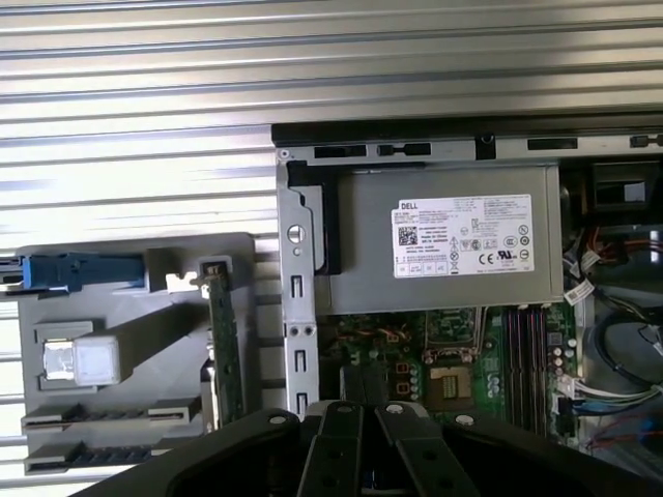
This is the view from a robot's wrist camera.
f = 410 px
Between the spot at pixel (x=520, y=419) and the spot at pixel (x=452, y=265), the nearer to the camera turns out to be the spot at pixel (x=452, y=265).
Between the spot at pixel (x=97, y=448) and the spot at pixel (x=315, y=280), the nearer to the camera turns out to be the spot at pixel (x=315, y=280).
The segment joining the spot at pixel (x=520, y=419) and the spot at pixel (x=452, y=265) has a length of 22.8 cm.
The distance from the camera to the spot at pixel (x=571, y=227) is 35.2 cm.
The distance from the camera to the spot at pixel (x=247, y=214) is 37.7 cm.
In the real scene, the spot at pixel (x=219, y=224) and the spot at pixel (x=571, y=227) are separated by 31.2 cm, point to point.
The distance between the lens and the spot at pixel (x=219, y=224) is 37.7 cm.
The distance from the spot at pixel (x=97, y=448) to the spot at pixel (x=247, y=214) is 25.6 cm.
